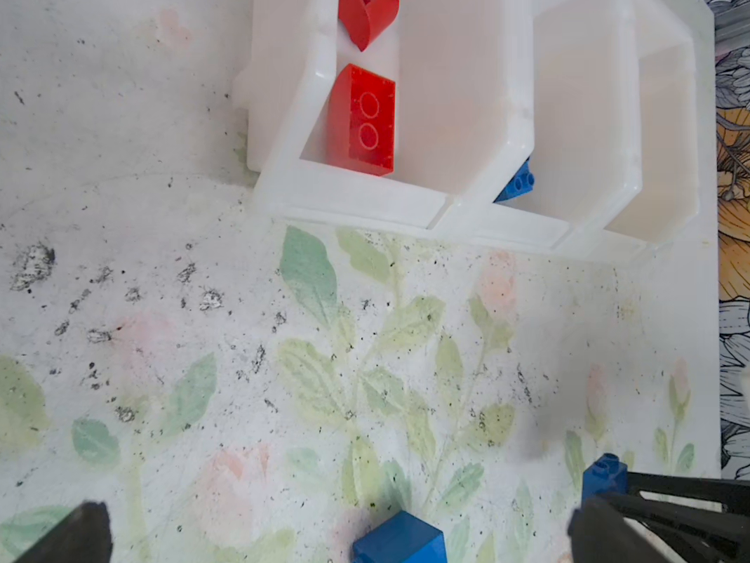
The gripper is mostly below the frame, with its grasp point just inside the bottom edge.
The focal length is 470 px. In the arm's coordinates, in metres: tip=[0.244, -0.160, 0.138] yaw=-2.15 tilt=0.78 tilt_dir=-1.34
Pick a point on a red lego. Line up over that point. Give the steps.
Red lego: at (367, 9)
Going straight down, the gripper lands at: (171, 407)
Gap right in the image: about 0.091 m
Gap up in the image: about 0.186 m
Image right, in the arm's axes = (cos(yaw), sin(yaw)) = (cos(-2.15), sin(-2.15)) = (-0.547, -0.837)
Image up, in the arm's axes = (-sin(yaw), cos(yaw)) = (0.837, -0.547)
Move = gap right * image right + gap up * image up = 0.091 * (-0.547, -0.837) + 0.186 * (0.837, -0.547) = (0.106, -0.178) m
New position = tip + move = (0.244, -0.160) + (0.106, -0.178) = (0.350, -0.338) m
Distance to move = sqrt(0.106^2 + (-0.178)^2) = 0.207 m
Already lined up (within 0.02 m)? 0.207 >= 0.02, so no
